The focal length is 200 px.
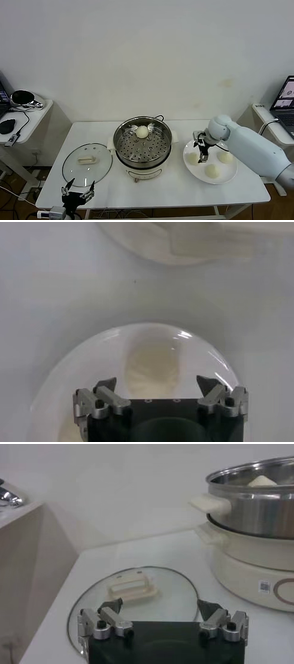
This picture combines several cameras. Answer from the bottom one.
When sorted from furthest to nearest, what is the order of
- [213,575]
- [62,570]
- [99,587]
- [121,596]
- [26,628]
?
[26,628] > [62,570] > [99,587] > [213,575] > [121,596]

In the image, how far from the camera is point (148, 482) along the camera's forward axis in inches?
25.68

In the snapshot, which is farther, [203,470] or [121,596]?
[203,470]

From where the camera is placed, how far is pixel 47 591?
840mm

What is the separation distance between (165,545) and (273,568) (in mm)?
377

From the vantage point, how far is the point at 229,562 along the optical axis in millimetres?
370

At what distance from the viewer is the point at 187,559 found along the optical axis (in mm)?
550

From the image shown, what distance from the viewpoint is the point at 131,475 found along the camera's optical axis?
25.24 inches

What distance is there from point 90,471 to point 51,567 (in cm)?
40.3

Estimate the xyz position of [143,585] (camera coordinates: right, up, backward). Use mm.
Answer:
(-6, -66, -410)

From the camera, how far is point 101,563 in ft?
2.04

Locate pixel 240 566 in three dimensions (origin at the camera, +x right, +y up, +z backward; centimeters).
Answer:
(16.8, -2.3, -34.7)

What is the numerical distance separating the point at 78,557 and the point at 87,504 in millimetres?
184

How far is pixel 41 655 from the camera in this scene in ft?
1.18

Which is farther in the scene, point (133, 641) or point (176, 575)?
point (176, 575)

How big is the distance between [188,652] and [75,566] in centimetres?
57.0

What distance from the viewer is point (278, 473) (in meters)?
0.44

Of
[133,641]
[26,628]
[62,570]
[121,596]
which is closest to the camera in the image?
[133,641]

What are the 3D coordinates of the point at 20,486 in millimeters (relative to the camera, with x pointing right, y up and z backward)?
(-410, 220, -649)

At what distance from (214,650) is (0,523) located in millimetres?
542

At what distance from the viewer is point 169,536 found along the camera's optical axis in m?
0.71

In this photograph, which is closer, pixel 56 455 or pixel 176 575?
pixel 176 575

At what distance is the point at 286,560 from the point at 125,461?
1.738 feet
